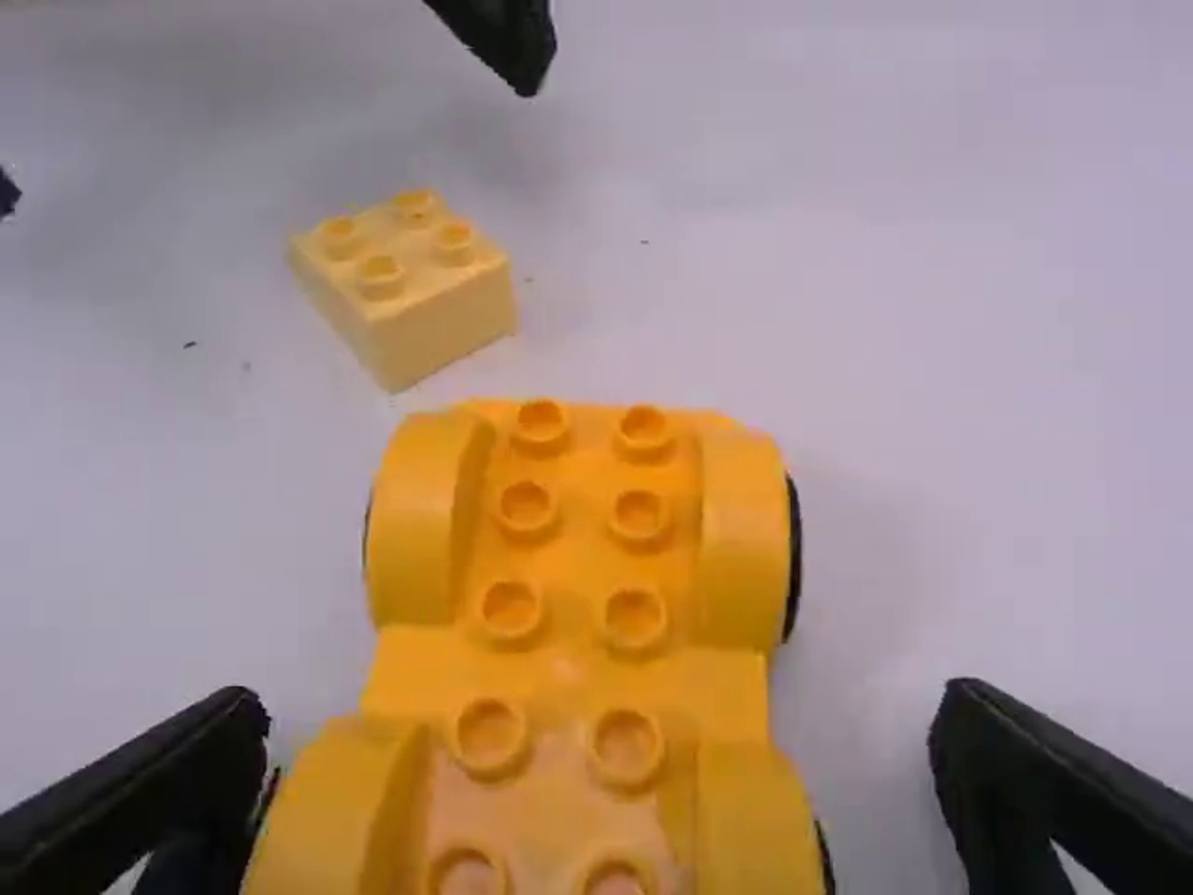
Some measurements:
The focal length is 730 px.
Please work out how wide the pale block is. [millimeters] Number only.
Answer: 38
